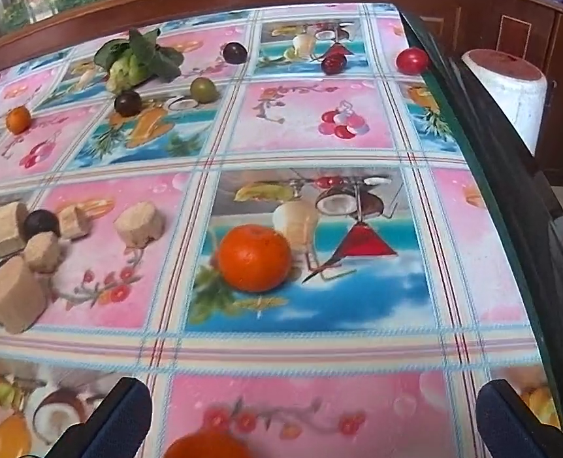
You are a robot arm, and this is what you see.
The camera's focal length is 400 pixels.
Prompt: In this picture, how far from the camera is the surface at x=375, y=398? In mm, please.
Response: Roughly 154 mm.

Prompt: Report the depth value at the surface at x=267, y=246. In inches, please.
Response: Roughly 7.3 in.

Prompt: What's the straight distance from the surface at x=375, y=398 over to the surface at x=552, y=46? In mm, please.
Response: Roughly 1287 mm.

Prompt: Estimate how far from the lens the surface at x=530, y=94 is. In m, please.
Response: Roughly 0.897 m.

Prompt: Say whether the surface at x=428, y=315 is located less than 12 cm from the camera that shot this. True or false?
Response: False.

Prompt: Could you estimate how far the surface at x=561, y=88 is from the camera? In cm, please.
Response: Roughly 102.5 cm.

